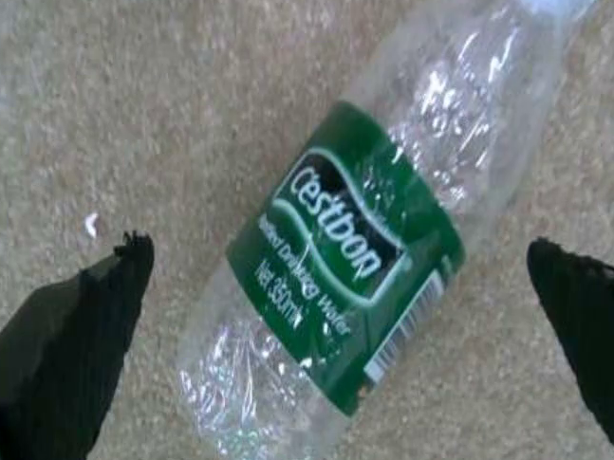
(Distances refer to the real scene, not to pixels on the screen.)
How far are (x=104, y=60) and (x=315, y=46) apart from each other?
0.08 m

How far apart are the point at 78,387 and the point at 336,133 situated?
88 millimetres

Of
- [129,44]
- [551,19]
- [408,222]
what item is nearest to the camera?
[408,222]

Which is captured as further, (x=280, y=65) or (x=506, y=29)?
(x=280, y=65)

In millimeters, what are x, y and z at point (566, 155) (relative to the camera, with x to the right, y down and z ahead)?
(107, -23, 192)

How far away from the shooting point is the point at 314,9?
0.605ft

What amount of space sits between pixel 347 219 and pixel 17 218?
0.454 ft

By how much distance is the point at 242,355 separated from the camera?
0.13m

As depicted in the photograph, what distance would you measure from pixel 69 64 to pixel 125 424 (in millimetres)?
111

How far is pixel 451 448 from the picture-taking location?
196 mm

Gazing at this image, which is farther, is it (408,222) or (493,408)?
(493,408)

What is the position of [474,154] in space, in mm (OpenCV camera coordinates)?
(50, -17, 140)

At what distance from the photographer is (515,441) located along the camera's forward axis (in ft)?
0.65

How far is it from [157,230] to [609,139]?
0.19m

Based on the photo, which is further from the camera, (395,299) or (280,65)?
(280,65)

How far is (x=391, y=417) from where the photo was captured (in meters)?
0.20

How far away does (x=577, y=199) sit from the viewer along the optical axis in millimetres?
193

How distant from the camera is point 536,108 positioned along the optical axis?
0.15m

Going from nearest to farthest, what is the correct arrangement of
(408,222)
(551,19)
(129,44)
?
1. (408,222)
2. (551,19)
3. (129,44)

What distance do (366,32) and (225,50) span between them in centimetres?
5.6

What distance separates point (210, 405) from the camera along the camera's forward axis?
0.444 feet

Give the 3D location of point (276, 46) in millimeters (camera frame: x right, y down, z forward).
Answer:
(-12, -54, 185)

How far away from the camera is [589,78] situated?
190 mm
